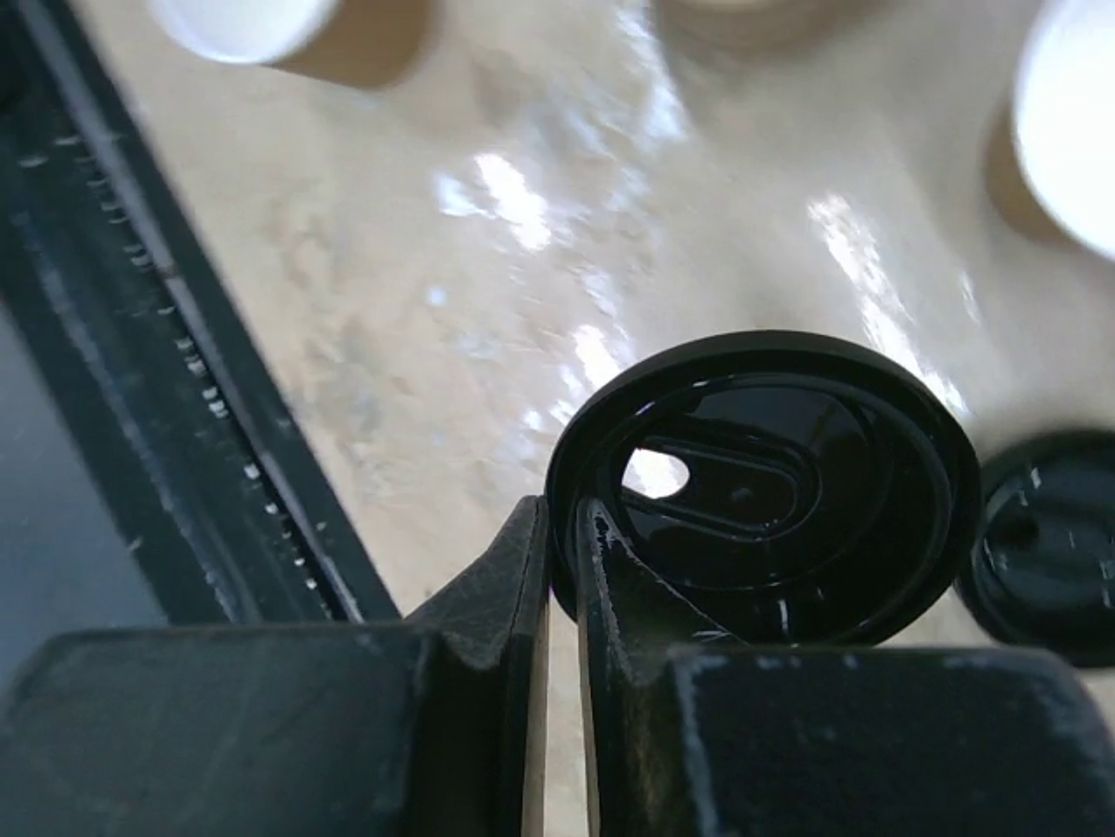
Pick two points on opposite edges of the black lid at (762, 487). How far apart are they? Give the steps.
Physical size ≈ 9.0 cm
Endpoints: (547, 487), (978, 487)
Apparent size = 978 - 547 = 431 px
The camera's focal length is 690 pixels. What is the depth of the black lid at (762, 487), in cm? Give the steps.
Distance = focal length × physical size / apparent size = 690 × 9.0 / 431 = 14.4 cm
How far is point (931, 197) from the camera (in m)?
0.263
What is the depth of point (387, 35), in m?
0.272
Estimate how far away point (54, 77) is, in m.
0.381
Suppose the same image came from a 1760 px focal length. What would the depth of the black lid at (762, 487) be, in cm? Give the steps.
Distance = focal length × physical size / apparent size = 1760 × 9.0 / 431 = 36.8 cm
